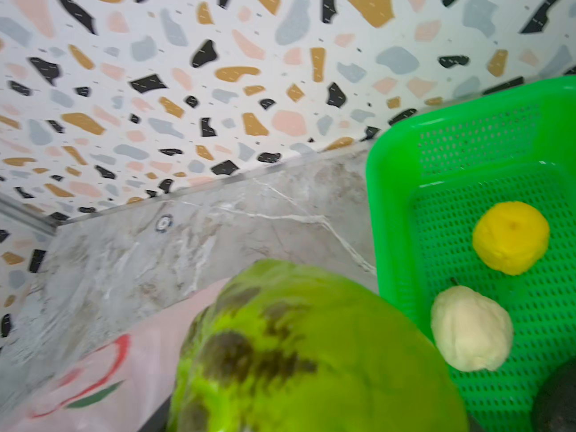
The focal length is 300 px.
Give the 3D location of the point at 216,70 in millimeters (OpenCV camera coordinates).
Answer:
(-102, -198, 454)

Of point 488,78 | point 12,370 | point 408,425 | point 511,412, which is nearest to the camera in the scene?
point 408,425

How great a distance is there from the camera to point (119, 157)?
2.016 ft

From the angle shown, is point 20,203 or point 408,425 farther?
point 20,203

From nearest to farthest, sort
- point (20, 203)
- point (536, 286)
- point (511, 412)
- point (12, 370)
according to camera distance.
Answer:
point (511, 412)
point (536, 286)
point (12, 370)
point (20, 203)

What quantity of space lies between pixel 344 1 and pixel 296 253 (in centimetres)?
31.5

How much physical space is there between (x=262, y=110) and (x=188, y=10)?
0.159m

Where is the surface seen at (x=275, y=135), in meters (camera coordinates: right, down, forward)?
(-0.021, -0.135, 0.544)

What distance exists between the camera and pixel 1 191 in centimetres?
72.9

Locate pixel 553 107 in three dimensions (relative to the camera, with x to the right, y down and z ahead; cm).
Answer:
(29.3, -11.1, 31.0)

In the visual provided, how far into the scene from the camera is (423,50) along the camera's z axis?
40.1 cm

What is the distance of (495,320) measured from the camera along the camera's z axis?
0.255m

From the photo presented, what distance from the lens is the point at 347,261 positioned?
1.353 ft

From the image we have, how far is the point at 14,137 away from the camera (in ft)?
1.929

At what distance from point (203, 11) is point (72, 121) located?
12.58 inches

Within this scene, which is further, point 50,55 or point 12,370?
point 12,370

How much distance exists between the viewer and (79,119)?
543 mm

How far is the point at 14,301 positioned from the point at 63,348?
0.927 feet

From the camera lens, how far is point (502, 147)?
0.356 meters

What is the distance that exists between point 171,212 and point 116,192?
0.174 m

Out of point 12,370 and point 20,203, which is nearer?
point 12,370

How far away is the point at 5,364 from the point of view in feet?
2.030

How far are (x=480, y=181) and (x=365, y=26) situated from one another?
0.242 meters
